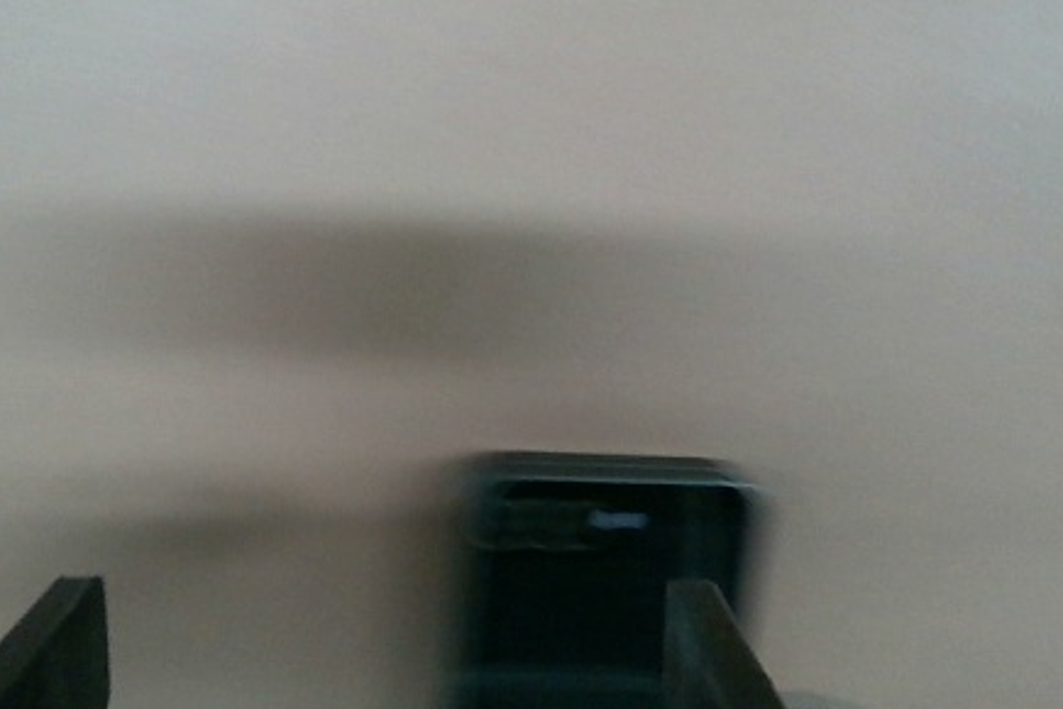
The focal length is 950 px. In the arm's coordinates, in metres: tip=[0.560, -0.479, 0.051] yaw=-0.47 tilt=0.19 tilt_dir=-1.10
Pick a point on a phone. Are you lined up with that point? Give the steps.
Phone: pixel (599, 658)
Spot straight below the gripper: (363, 458)
Error right in the image ≈ 0.054 m
Error up in the image ≈ -0.050 m
Image right, in the arm's axes = (cos(yaw), sin(yaw)) = (cos(-0.47), sin(-0.47)) = (0.892, -0.453)
Image up, in the arm's axes = (-sin(yaw), cos(yaw)) = (0.453, 0.892)
Move = error right × image right + error up × image up = 0.054 × (0.892, -0.453) + (-0.050) × (0.453, 0.892) = (0.026, -0.069) m
Target = tip + move = (0.560, -0.479) + (0.026, -0.069) = (0.586, -0.548) m
Length of the move = √(0.026² + (-0.069)²) = 0.074 m
Lined up (within 0.02 m)? 0.074 ≥ 0.02, so no
